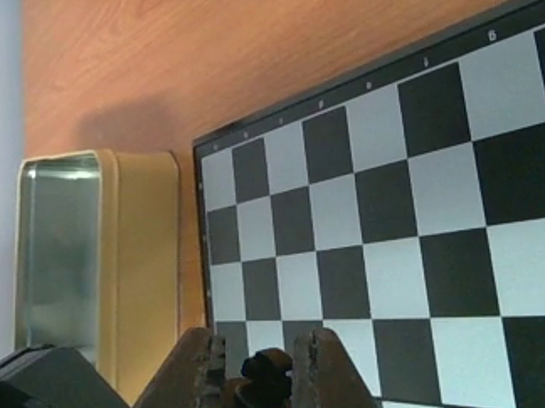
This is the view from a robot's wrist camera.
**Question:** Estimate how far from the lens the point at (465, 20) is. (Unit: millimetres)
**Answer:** 245 mm

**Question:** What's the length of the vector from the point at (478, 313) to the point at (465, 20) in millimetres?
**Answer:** 108 mm

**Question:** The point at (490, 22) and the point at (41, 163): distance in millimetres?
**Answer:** 422 mm

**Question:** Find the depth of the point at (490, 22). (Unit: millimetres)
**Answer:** 236 mm

